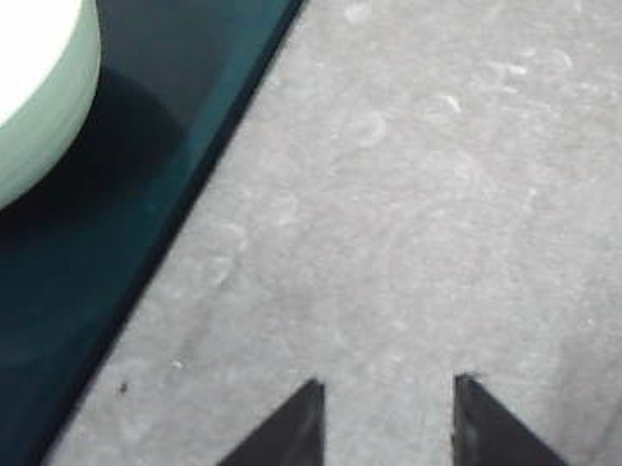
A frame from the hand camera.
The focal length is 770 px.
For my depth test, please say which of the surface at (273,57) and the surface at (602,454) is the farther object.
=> The surface at (273,57).
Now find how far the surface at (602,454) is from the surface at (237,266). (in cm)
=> 12 centimeters.
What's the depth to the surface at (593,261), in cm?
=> 23 centimeters.
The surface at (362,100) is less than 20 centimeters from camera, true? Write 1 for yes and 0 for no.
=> 0
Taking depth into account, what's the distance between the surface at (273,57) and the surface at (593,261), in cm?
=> 14 centimeters.
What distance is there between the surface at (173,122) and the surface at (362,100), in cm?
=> 7 centimeters.
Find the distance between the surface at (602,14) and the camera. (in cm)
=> 28 centimeters.
